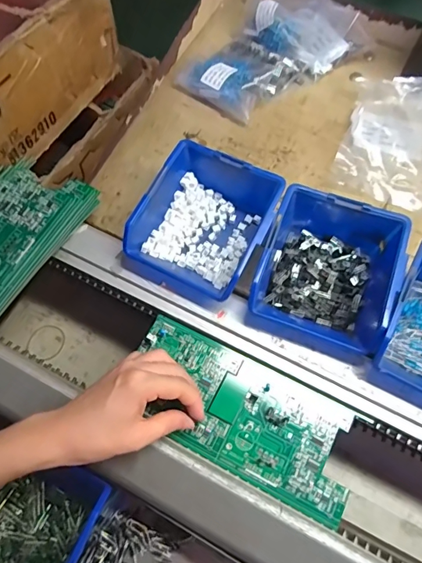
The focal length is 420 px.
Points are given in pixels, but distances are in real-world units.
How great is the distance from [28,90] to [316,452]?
48.9 cm

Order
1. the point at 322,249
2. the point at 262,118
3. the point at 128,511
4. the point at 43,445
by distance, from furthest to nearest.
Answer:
the point at 262,118 → the point at 322,249 → the point at 128,511 → the point at 43,445

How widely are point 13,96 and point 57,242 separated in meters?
0.184

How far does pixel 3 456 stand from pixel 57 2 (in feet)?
1.504

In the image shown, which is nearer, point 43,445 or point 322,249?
point 43,445

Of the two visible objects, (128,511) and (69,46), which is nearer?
(128,511)

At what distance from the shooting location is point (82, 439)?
30.5 cm

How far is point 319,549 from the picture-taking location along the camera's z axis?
322 millimetres

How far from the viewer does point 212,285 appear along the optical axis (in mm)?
411

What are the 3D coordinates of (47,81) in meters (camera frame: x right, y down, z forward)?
(-0.196, -0.240, 0.502)

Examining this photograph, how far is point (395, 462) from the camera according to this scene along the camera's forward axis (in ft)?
1.472

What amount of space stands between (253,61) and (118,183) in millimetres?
218

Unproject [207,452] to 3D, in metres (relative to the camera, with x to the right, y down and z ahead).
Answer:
(-0.003, 0.147, 0.361)

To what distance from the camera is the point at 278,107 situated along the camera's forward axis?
1.672ft

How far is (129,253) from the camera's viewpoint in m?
0.403

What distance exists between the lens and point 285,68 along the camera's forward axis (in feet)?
1.656

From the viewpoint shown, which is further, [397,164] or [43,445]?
[397,164]

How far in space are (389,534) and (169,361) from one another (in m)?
0.297

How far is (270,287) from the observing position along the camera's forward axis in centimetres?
41.6

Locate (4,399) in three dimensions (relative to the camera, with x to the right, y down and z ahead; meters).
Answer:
(-0.186, 0.107, 0.378)

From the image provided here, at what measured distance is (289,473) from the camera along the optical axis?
1.161 feet

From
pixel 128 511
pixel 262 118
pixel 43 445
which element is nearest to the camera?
pixel 43 445
